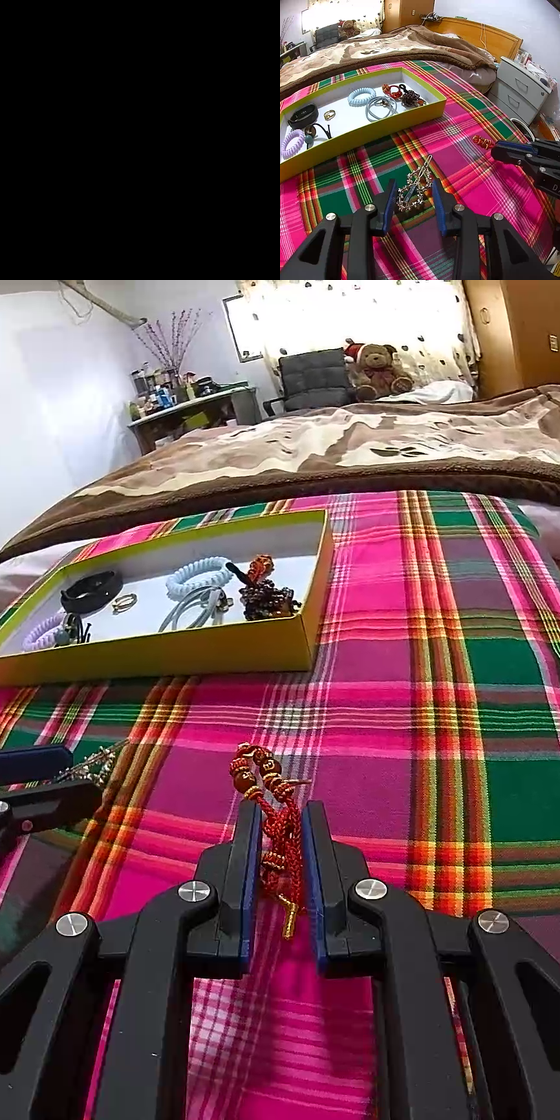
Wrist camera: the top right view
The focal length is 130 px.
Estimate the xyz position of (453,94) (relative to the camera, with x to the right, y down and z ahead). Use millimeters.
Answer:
(72, -96, 261)

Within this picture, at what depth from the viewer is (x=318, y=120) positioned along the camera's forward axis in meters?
0.174

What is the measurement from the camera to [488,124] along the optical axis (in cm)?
21.5

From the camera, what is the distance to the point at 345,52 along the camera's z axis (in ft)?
2.499

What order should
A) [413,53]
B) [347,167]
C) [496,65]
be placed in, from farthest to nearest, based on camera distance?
1. [496,65]
2. [413,53]
3. [347,167]

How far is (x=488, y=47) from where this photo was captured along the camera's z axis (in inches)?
36.32

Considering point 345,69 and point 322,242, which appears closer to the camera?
point 322,242

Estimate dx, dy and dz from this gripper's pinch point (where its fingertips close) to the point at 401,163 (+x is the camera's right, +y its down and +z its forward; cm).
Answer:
(-1.4, -1.6, 2.0)

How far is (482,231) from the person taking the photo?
6.0cm

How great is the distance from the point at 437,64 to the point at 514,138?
1.026ft

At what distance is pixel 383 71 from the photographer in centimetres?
24.5

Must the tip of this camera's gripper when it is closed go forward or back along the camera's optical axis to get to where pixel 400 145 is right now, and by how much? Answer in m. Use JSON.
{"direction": "forward", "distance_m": 0.035}

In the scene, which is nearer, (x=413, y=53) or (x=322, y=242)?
(x=322, y=242)

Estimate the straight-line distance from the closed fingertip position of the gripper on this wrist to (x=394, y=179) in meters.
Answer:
0.024

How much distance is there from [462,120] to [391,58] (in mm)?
422

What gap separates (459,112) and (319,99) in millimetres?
265

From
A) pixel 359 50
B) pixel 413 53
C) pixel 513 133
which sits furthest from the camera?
pixel 359 50

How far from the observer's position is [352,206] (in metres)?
0.108

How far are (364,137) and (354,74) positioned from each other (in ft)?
0.814

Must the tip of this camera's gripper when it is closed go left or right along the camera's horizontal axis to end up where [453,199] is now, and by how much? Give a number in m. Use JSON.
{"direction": "right", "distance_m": 0.031}

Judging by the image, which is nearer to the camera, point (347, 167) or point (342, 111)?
point (347, 167)

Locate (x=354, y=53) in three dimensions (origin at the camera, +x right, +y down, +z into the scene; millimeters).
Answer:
(-446, -617, 700)

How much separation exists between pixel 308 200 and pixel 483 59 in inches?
35.70

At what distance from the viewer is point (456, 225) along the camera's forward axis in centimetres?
6.5

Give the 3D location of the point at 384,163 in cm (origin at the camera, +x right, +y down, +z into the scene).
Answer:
(-4.1, 2.6, 14.5)

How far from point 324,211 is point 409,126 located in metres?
0.153

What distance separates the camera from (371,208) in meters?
0.073
